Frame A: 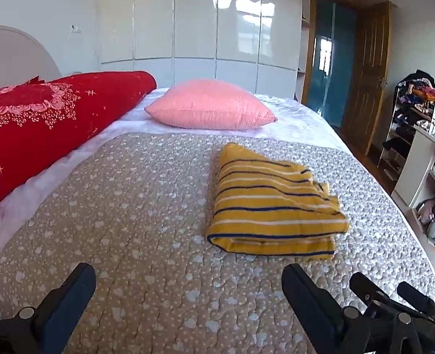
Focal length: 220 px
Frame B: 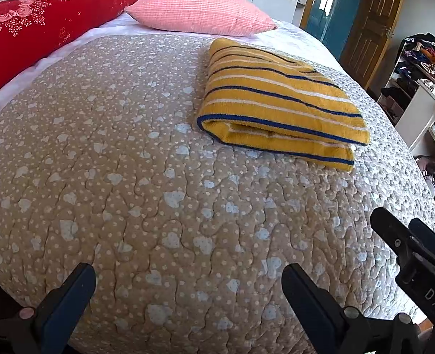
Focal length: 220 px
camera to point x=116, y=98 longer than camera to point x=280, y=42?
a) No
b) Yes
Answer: a
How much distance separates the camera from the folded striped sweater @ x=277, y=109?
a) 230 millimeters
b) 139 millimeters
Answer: a
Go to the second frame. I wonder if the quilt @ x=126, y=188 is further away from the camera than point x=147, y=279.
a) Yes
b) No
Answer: a
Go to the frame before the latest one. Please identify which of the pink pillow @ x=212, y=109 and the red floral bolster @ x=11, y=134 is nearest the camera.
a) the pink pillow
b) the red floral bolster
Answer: b
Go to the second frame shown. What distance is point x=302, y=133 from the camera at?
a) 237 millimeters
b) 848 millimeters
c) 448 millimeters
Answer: a
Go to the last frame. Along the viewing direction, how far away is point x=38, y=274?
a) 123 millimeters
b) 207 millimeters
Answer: a
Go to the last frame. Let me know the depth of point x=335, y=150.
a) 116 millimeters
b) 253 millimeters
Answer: b
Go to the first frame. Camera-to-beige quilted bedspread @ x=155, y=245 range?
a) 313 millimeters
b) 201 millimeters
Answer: a
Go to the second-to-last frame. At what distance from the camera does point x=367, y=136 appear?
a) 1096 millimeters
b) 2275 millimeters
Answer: b
